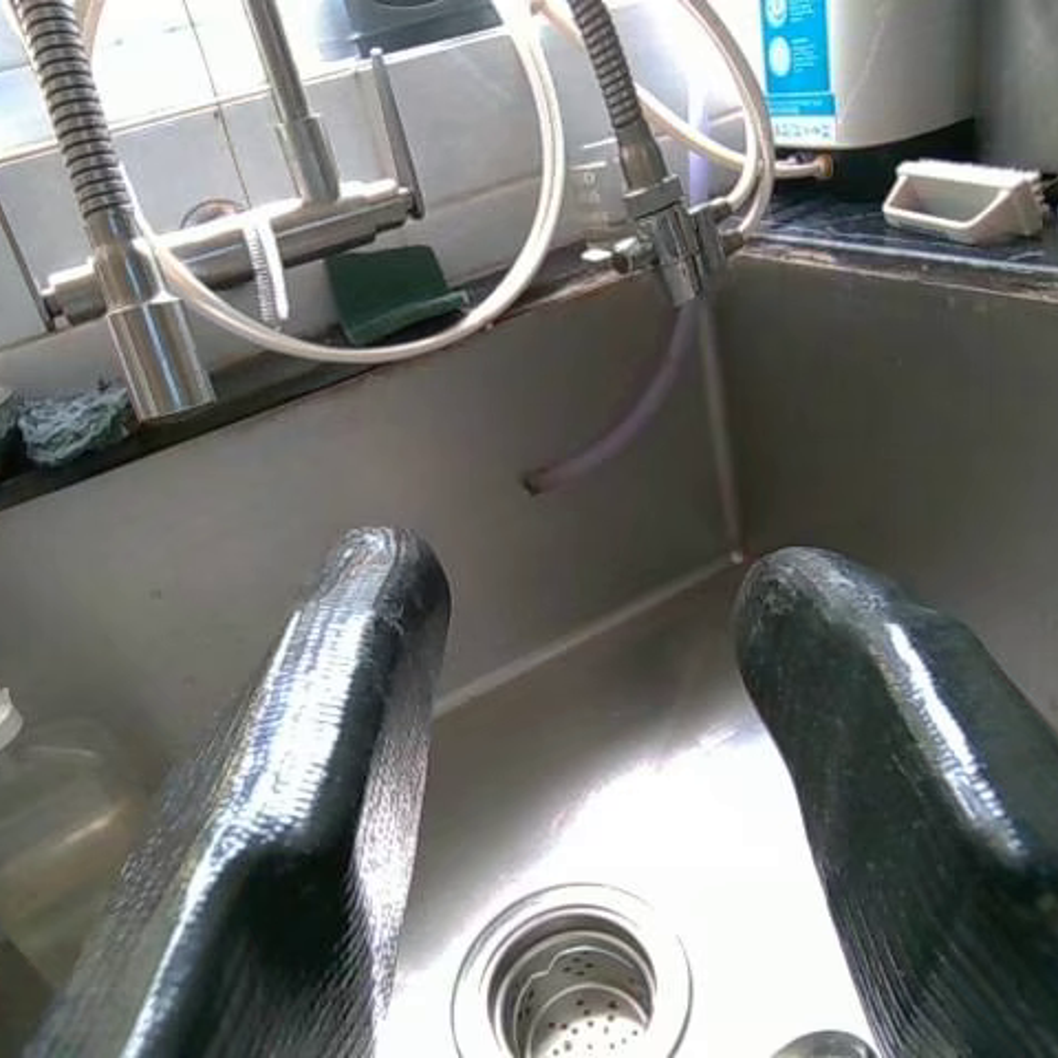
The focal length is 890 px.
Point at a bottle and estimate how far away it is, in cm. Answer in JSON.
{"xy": [49, 810], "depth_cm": 39.8}
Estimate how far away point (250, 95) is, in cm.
43.7
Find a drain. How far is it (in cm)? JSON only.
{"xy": [571, 975], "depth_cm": 41.3}
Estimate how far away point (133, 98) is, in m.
0.431
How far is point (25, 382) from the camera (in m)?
0.439
